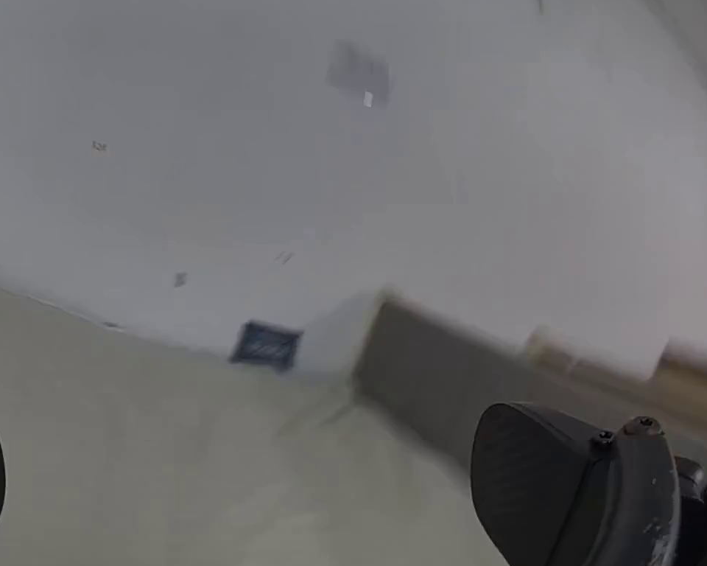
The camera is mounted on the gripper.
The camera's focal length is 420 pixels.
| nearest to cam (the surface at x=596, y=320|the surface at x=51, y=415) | The surface at x=51, y=415 |
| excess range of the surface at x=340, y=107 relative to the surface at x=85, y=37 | 0.36 metres |
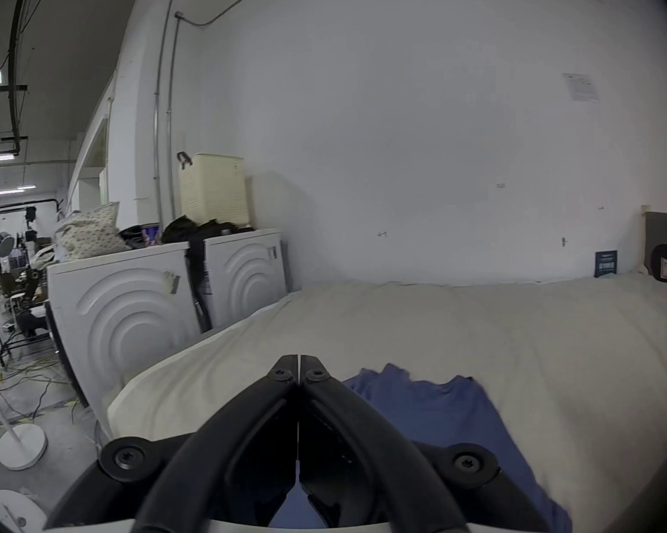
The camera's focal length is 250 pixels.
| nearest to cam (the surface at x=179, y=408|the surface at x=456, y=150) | The surface at x=179, y=408 |
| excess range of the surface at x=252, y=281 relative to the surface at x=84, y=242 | 0.70 metres |
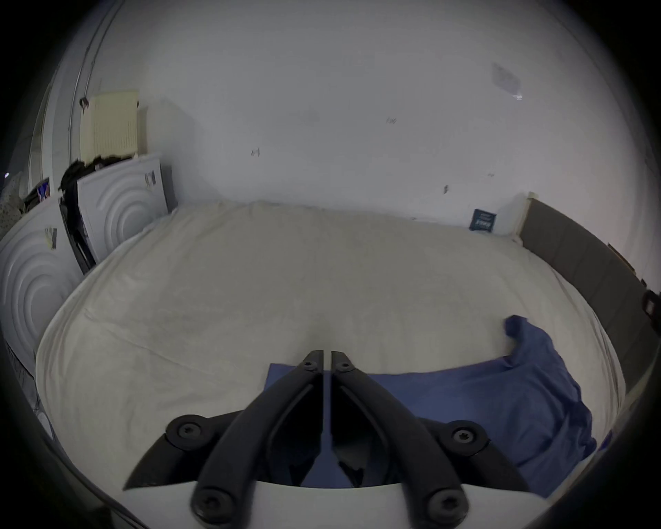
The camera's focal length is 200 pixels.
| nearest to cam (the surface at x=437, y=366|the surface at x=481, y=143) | The surface at x=437, y=366 |
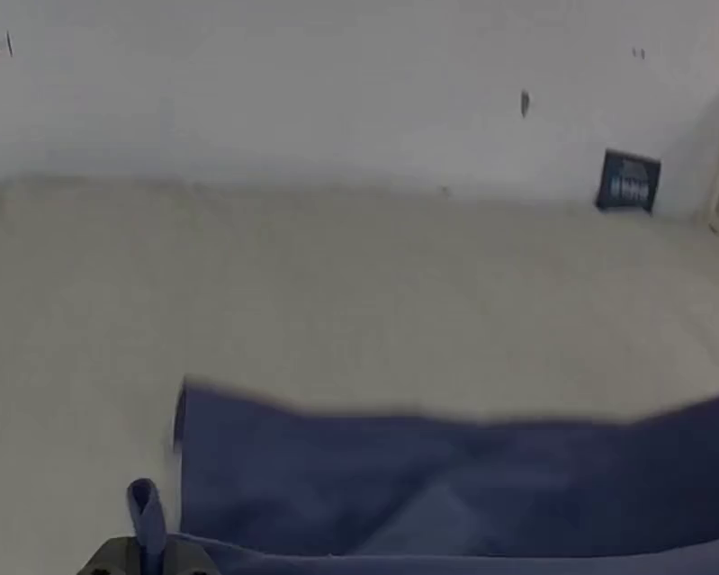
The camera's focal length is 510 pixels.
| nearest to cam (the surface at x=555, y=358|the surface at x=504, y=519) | The surface at x=504, y=519 |
